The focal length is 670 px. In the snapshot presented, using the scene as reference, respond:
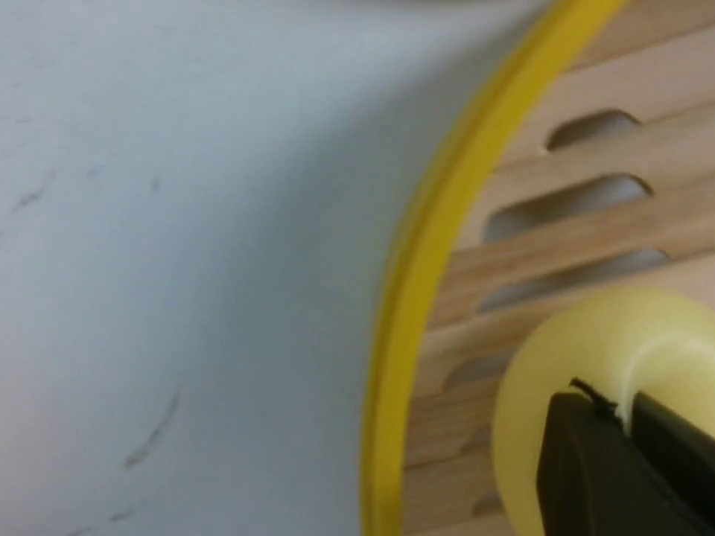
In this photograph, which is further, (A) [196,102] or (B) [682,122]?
(A) [196,102]

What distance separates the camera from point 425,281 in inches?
4.39

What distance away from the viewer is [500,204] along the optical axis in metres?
0.142

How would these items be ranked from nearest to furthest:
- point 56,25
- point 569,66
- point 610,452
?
point 610,452 < point 569,66 < point 56,25

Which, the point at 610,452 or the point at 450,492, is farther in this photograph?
the point at 450,492

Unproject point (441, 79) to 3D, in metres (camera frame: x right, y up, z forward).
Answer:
(0.021, 0.047, 0.169)

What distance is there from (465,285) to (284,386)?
0.061 metres

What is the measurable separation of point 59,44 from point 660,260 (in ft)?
0.506

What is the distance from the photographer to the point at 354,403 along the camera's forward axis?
7.04 inches

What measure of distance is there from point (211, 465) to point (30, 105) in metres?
0.108

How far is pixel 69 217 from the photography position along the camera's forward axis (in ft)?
0.584

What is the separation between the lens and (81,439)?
0.184m

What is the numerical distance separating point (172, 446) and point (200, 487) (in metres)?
0.014

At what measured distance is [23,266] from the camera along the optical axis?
7.09 inches

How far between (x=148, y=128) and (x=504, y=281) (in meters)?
0.099

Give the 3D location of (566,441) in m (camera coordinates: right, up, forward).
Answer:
(0.032, -0.026, 0.103)

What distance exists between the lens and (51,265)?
180 mm

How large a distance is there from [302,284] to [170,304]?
0.036 meters

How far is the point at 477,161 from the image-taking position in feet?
0.350

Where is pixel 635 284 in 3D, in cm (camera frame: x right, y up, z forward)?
(5.9, -0.4, 14.5)

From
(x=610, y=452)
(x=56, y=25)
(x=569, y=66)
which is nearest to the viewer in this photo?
(x=610, y=452)

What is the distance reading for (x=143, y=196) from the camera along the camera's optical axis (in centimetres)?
17.6

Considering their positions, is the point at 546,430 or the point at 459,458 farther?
the point at 459,458
